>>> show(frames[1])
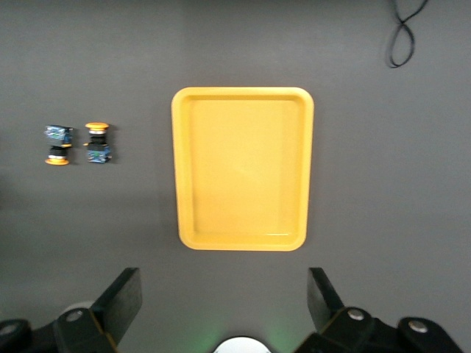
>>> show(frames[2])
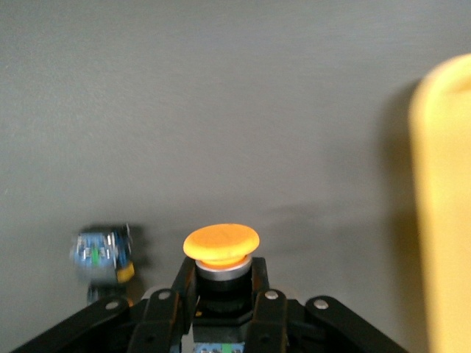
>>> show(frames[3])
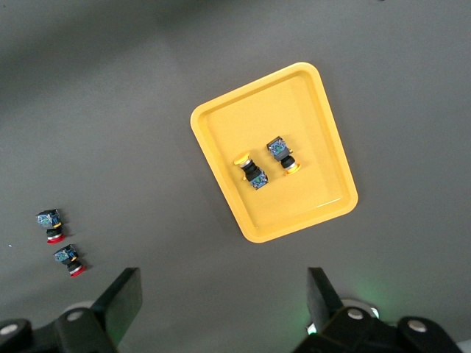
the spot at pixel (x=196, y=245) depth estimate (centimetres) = 70.1
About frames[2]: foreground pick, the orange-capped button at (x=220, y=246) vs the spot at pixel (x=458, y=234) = orange-capped button at (x=220, y=246)
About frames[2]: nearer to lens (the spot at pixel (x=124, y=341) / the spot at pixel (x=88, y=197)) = spot at pixel (x=124, y=341)
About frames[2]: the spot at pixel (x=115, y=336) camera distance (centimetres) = 10.4
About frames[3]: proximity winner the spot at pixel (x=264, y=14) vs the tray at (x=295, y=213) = spot at pixel (x=264, y=14)
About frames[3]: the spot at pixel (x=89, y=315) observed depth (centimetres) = 10.6
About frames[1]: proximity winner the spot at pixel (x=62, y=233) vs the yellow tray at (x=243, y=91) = yellow tray at (x=243, y=91)
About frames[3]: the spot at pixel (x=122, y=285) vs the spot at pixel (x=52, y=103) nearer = spot at pixel (x=122, y=285)
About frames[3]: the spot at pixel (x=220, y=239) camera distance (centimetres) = 69.2
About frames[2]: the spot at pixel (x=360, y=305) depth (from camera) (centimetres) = 24.6
